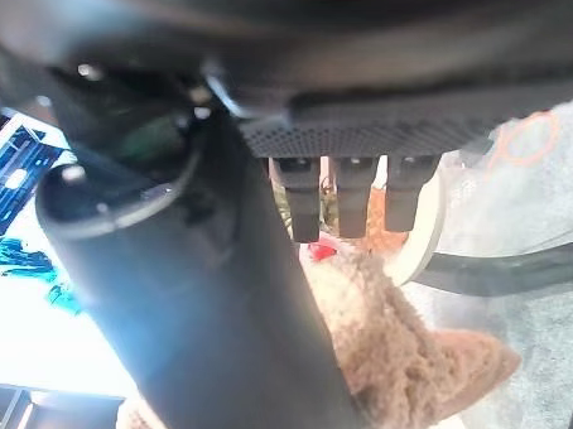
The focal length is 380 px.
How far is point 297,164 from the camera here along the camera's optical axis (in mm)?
115

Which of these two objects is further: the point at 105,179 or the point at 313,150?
the point at 313,150

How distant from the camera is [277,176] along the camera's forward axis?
4.76 inches

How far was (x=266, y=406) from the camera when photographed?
7.9 cm

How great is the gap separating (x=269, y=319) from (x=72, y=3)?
2.08 inches

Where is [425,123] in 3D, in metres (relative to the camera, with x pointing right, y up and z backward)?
(0.023, 0.015, -0.064)

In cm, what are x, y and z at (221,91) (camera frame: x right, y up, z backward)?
(-0.9, 1.7, -5.5)

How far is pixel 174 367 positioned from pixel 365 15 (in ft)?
0.207

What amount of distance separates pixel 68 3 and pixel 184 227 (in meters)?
0.029

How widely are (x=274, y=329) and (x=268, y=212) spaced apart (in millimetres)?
23

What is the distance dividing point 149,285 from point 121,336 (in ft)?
0.040

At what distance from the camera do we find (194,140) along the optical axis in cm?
5.7

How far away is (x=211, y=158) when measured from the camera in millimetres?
58

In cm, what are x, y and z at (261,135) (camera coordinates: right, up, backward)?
(-0.5, 1.4, -7.3)

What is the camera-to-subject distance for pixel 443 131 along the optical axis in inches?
2.66

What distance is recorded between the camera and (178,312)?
0.208ft

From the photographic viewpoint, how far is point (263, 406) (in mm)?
78

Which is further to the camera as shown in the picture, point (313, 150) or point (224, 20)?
point (313, 150)

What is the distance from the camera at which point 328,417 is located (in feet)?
0.295

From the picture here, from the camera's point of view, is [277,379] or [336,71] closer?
[336,71]

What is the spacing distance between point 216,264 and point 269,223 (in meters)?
0.013
